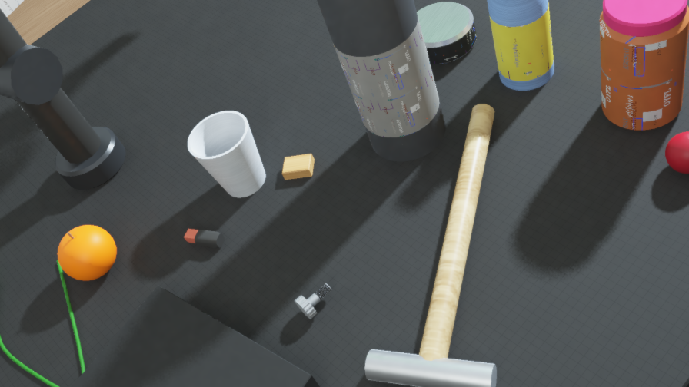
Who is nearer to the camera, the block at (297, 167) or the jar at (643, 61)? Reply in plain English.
The nearer one is the jar.

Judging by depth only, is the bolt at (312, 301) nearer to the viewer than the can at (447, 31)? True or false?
True.

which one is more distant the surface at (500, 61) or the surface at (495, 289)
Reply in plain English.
The surface at (500, 61).

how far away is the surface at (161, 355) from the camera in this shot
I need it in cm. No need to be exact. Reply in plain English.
Maybe 69 cm.

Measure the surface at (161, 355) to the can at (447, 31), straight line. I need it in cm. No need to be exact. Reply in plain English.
Roughly 49 cm.

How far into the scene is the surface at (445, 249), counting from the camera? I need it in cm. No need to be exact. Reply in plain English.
Maybe 69 cm.

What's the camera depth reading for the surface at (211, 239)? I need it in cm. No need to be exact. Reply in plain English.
Somewhere near 79 cm.

